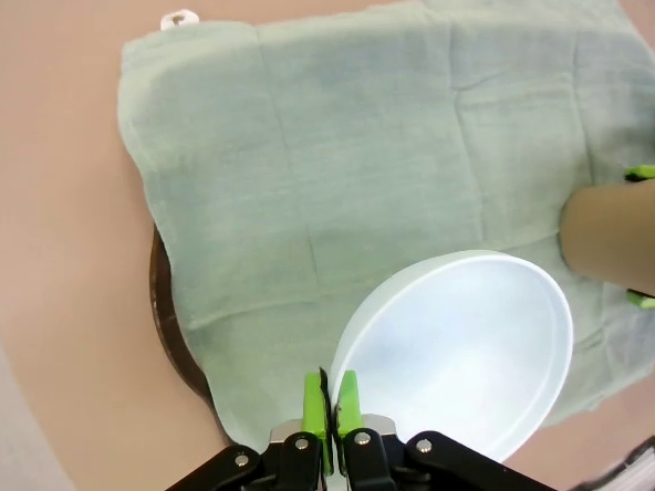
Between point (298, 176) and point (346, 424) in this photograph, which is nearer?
point (346, 424)

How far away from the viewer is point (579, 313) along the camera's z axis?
0.289 meters

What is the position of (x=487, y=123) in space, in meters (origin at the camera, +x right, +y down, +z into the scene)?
(0.105, -0.080, 0.241)

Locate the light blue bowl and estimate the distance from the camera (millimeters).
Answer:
(465, 347), 168 millimeters

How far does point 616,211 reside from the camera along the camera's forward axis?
0.686 feet

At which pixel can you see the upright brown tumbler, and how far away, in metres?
(620, 237), 0.203 metres

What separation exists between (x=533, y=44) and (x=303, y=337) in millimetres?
258

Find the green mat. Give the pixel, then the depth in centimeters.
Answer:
(387,165), 23.6 centimeters

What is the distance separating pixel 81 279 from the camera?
0.218 meters

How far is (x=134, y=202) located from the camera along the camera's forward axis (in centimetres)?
21.8

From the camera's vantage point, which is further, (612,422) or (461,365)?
(612,422)

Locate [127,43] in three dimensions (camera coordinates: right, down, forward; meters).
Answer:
(-0.119, -0.122, 0.199)

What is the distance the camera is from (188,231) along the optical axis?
8.82 inches

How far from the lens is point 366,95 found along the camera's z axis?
0.222 meters

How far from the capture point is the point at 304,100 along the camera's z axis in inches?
8.49

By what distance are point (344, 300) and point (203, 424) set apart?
0.133 m

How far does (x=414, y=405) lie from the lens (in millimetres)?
171

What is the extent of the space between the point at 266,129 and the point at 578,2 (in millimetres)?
293

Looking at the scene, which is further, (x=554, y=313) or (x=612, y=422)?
(x=612, y=422)

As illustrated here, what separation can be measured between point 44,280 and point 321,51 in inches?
8.75
